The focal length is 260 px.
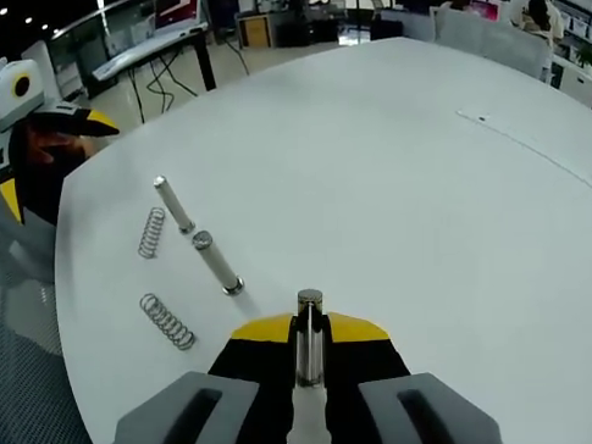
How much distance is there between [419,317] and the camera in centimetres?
14.6

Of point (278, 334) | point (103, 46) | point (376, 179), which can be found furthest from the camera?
point (103, 46)

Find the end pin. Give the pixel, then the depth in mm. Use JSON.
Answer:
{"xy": [308, 334], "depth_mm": 116}

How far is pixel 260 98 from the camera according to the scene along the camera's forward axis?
16.73 inches

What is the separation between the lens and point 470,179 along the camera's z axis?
0.222 meters

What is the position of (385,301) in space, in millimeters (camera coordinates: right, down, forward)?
(58, 53, 158)

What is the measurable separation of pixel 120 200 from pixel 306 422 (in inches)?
12.37

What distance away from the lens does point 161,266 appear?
0.659ft

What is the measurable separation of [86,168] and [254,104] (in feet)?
1.156

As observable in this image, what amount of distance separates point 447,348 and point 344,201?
14.7cm

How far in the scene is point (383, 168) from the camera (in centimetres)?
24.8

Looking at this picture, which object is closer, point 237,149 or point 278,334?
point 278,334

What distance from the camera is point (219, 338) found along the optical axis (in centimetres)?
15.5

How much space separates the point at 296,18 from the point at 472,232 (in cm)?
508.6

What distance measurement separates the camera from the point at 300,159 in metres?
0.277

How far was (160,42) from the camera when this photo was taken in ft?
1.349

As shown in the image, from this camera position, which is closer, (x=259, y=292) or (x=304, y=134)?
(x=259, y=292)

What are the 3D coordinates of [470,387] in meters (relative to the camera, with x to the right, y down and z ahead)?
(0.104, 0.102, 0.105)
